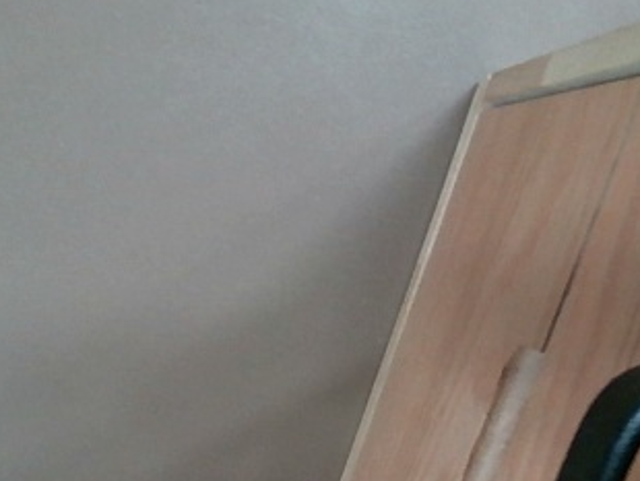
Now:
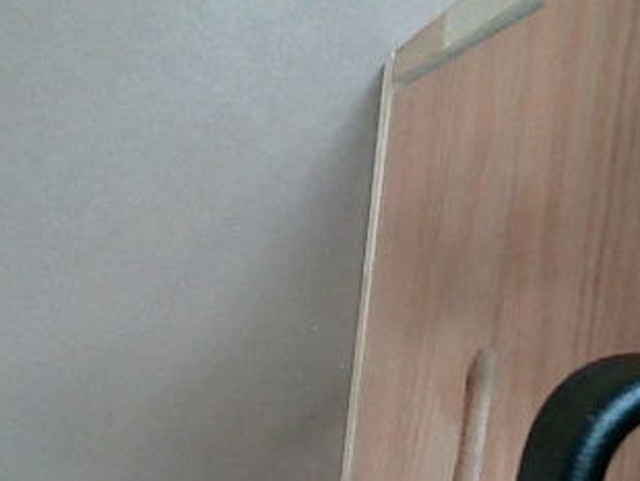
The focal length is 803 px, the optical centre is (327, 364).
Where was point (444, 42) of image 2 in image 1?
[543, 80]
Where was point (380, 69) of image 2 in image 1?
[475, 85]
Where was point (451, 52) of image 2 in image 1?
[547, 90]
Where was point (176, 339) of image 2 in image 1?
[240, 283]
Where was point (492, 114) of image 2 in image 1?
[576, 154]
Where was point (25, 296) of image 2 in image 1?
[119, 214]
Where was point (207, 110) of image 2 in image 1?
[315, 87]
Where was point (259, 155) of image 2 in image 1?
[350, 138]
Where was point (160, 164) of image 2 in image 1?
[263, 125]
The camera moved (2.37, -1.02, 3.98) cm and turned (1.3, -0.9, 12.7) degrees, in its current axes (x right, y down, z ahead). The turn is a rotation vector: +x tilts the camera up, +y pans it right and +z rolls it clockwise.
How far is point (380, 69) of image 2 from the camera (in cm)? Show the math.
Match in image 1: (475, 85)
Lens distortion: small
Without the rotation = (475, 85) rotated by (-1.3, 0.9, -12.7) degrees = (424, 78)
Disparity in x = 424 - 380 = 44 px
Pixels from centre = 424 - 327 = 97 px
Depth = (focal length * move right - pixels from centre * move ahead) / disparity = (803 * 2.37 - 97 * 3.98) / 44 = (1903.11 - 386.06) / 44 = 1517.05 / 44 = 34.5 cm
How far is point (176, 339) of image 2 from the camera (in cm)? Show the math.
Match in image 1: (240, 283)
Lens distortion: small
Without the rotation = (240, 283) rotated by (-1.3, 0.9, -12.7) degrees = (239, 321)
Disparity in x = 239 - 176 = 63 px
Pixels from centre = 239 - 327 = -88 px
Depth = (focal length * move right - pixels from centre * move ahead) / disparity = (803 * 2.37 - (-88) * 3.98) / 63 = (1903.11 - (-350.24)) / 63 = 2253.35 / 63 = 35.8 cm
